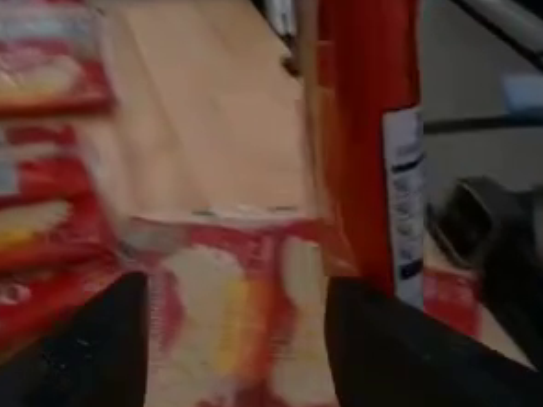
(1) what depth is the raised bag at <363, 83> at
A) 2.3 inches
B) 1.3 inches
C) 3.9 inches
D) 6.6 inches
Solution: C)
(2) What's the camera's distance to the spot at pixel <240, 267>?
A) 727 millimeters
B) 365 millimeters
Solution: B)
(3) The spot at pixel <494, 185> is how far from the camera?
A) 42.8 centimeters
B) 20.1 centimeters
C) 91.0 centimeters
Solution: A)
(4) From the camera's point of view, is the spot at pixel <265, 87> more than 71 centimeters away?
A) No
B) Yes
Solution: A)
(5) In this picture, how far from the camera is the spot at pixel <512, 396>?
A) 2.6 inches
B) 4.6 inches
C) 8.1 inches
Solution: A)
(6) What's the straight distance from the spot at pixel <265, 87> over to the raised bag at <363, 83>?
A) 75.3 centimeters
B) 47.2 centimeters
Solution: B)
